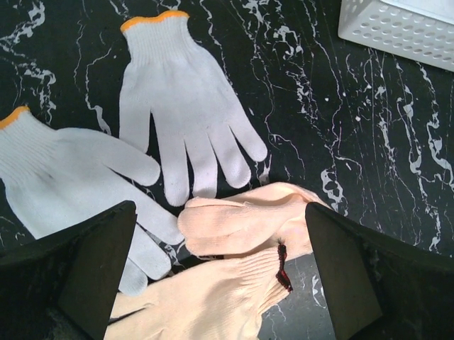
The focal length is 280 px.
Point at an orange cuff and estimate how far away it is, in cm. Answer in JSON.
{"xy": [169, 13], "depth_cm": 31.3}
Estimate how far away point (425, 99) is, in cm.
38.0
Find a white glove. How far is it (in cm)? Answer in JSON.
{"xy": [174, 79], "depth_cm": 30.9}
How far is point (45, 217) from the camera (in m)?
0.27
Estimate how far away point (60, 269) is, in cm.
8.2
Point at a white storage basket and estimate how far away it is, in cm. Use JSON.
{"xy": [413, 30], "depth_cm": 32.0}
